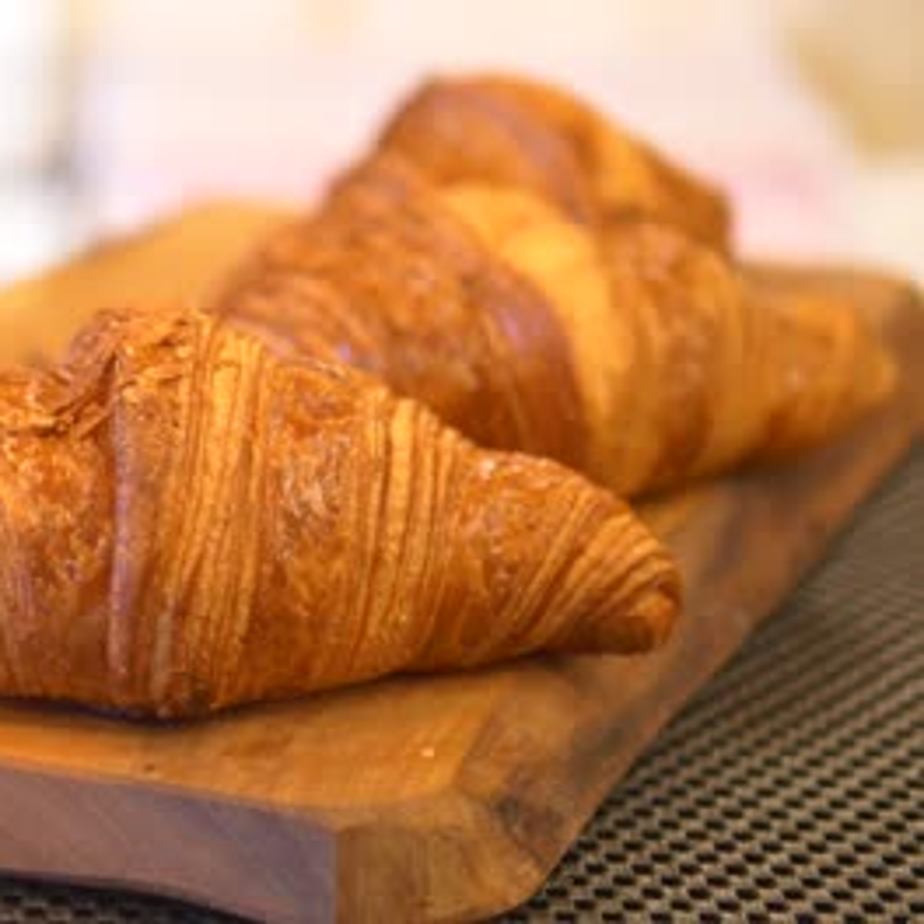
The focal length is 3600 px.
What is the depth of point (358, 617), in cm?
63.3
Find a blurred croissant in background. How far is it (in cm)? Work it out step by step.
Location: (554, 295)
Endpoints: (309, 218), (876, 400)
Span in pixels = sqrt((876 - 309)^2 + (400 - 218)^2) = 595 px
Actual span: about 12.1 cm
Depth = focal length * actual span / span in pixels = 3600 * 12.1 / 595 = 73.2 cm
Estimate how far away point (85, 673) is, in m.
0.627
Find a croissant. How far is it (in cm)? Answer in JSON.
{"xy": [155, 544], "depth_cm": 61.8}
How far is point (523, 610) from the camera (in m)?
0.642
